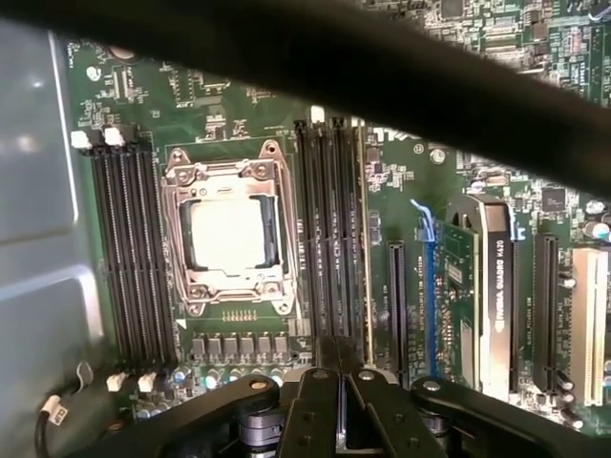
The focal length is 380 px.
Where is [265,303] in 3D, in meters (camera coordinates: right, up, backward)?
(-0.024, -0.043, -0.228)

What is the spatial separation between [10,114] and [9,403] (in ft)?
0.461

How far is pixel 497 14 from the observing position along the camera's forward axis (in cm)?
19.5

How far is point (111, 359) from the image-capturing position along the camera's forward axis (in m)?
0.241

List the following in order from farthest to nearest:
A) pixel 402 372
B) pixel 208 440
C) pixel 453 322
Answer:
pixel 402 372 > pixel 453 322 > pixel 208 440

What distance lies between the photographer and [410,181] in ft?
0.693

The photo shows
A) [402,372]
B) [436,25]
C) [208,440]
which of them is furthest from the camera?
[402,372]

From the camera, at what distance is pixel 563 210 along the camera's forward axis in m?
0.206

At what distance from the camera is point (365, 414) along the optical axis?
0.313ft

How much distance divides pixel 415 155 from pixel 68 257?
20.8cm

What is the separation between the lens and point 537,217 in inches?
8.18

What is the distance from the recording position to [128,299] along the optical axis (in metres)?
0.233

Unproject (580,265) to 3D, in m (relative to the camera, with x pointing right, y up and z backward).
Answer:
(0.150, -0.018, -0.204)

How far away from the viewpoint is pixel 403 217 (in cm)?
21.5

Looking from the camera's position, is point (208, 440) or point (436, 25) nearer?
point (208, 440)

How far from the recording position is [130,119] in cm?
22.1

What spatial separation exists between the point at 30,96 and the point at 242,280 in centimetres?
15.0

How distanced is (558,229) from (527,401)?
4.08 inches

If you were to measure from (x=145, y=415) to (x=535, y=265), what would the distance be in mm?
252

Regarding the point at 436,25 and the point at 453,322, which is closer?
the point at 453,322

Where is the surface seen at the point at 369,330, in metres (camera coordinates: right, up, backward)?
(0.038, -0.058, -0.224)

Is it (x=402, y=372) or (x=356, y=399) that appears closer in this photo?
(x=356, y=399)

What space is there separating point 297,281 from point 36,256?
14.0 centimetres
